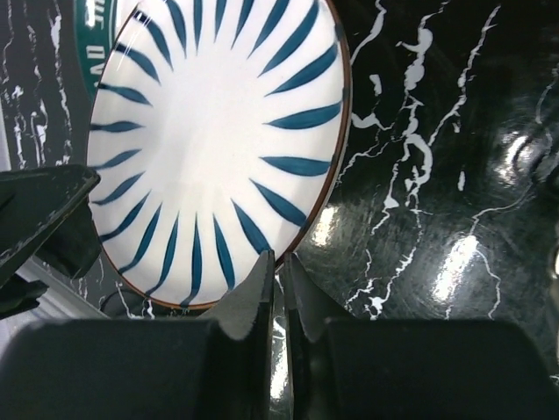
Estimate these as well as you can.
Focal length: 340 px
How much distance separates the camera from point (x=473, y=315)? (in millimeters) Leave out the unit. 199
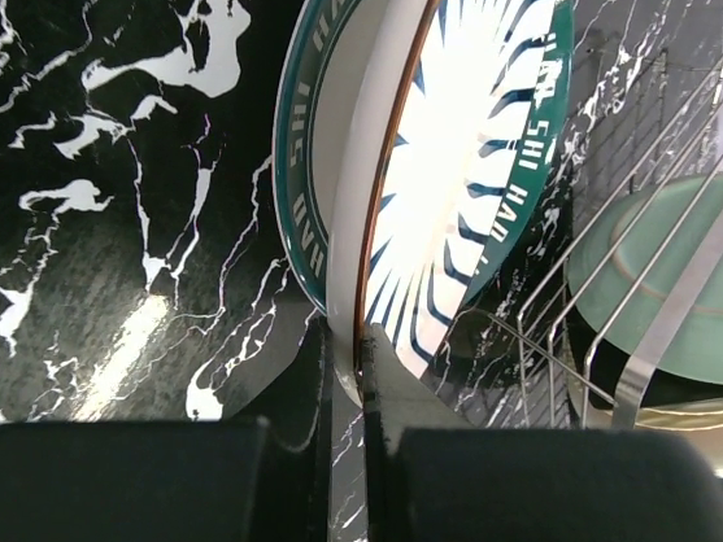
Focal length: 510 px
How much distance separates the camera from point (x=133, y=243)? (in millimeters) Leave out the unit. 164
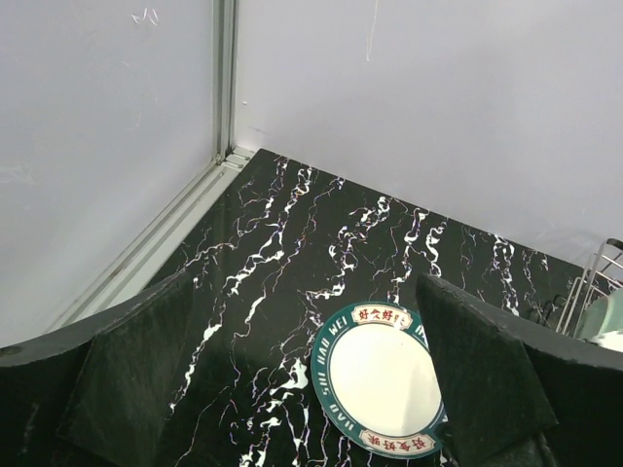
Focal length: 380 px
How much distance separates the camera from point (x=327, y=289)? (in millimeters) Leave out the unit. 568
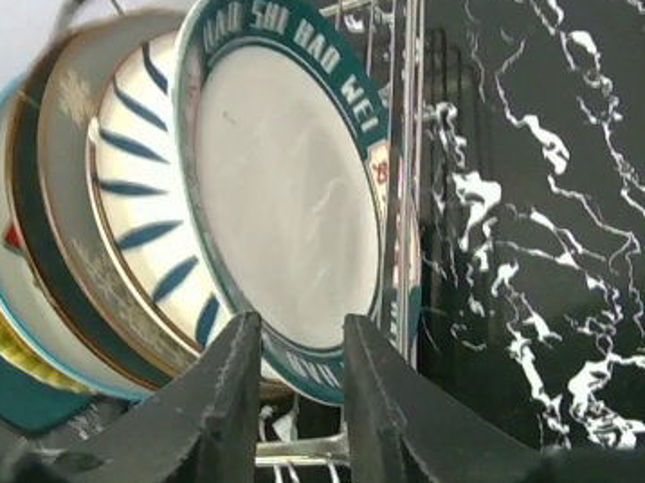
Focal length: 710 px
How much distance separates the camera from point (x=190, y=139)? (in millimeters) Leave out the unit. 259
